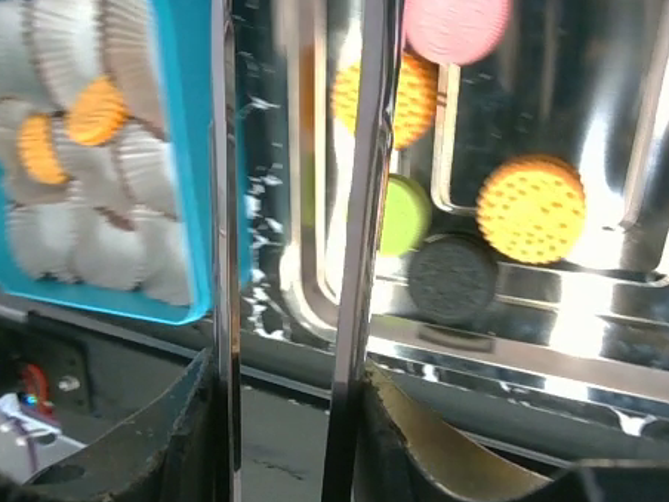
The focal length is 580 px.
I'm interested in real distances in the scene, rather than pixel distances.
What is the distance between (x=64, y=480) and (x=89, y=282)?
35.0 cm

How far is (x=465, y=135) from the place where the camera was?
0.28 m

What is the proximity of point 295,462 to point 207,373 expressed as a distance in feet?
1.00

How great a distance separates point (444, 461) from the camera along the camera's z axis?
7.7 centimetres

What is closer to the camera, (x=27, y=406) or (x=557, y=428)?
(x=557, y=428)

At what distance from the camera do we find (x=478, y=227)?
0.30 metres

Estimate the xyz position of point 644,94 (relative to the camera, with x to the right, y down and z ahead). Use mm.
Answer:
(127, -64, 251)

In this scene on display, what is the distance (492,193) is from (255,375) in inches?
8.59

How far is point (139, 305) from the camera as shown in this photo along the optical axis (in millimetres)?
355

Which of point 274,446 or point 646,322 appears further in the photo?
point 274,446

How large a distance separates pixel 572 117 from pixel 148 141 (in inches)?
8.73

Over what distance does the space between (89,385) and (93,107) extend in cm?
24.8

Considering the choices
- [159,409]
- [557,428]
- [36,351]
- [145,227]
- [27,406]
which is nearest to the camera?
[159,409]

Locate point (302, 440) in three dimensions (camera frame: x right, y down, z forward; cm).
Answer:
(-2.2, 13.1, 39.2)

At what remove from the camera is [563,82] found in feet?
0.86

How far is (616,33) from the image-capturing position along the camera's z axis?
248 millimetres

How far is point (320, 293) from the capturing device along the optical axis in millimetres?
345

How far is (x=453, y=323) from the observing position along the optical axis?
32.0 cm

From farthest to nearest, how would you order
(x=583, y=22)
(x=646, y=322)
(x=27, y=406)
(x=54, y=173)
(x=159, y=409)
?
(x=27, y=406)
(x=54, y=173)
(x=646, y=322)
(x=583, y=22)
(x=159, y=409)

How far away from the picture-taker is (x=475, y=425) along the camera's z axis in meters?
0.34

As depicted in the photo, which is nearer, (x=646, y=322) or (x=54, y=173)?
(x=646, y=322)

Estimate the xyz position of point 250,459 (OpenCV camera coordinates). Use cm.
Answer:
(-6.2, 15.5, 41.8)

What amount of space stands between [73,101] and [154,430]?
0.31 meters
